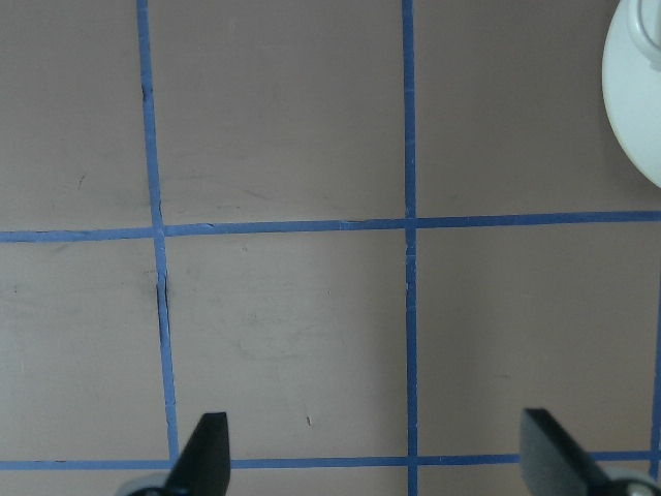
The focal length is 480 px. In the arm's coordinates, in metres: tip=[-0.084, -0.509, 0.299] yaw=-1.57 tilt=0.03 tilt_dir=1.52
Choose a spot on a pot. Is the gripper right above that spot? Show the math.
Pot: pixel (635, 91)
Spot straight below the gripper: (356, 277)
Offset right in the image: about 0.225 m
Offset up in the image: about 0.160 m
Image right, in the arm's axes = (cos(yaw), sin(yaw)) = (cos(-1.57), sin(-1.57)) = (0.001, -1.000)
Image up, in the arm's axes = (-sin(yaw), cos(yaw)) = (1.000, 0.001)
Move = offset right * image right + offset up * image up = 0.225 * (0.001, -1.000) + 0.160 * (1.000, 0.001) = (0.160, -0.225) m
Target = tip + move = (-0.084, -0.509) + (0.160, -0.225) = (0.076, -0.734) m
Distance to move = sqrt(0.160^2 + (-0.225)^2) = 0.276 m
Lined up (within 0.02 m)? 0.276 >= 0.02, so no
